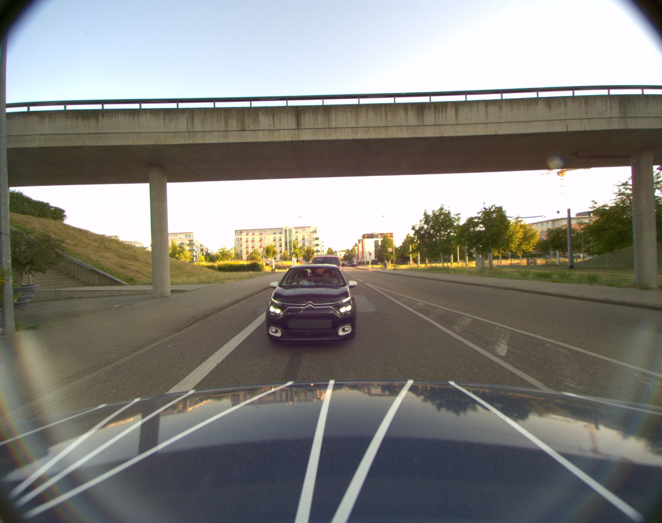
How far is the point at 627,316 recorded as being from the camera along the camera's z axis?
21.2 feet

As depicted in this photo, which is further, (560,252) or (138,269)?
(560,252)

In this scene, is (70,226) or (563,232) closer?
(70,226)

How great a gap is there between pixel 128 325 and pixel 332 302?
18.5 feet

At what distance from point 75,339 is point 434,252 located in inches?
1194

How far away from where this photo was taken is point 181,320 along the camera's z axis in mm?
6320

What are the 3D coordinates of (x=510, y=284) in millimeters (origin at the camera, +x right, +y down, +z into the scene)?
(10317, 1178, 13423)

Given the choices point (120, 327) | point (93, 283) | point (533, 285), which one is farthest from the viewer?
point (93, 283)

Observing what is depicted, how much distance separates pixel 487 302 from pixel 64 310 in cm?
1569

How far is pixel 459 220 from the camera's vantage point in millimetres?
25747

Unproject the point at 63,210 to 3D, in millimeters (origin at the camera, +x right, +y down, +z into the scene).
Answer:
(-23848, -4754, 20654)

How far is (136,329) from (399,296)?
30.1 feet

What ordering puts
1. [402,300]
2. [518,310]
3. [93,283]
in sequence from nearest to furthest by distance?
[518,310] < [402,300] < [93,283]

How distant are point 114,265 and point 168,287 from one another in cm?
1135

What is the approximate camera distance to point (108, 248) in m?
19.8

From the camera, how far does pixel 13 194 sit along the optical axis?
17.2m

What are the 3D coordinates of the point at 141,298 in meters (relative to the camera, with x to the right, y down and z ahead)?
(-8.78, 1.59, 10.69)

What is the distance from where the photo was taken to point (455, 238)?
71.6ft

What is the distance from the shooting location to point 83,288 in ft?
44.8

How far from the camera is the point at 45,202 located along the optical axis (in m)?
19.3

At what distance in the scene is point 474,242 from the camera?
2170cm

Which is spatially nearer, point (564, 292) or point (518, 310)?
point (518, 310)

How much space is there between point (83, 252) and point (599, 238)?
44311mm
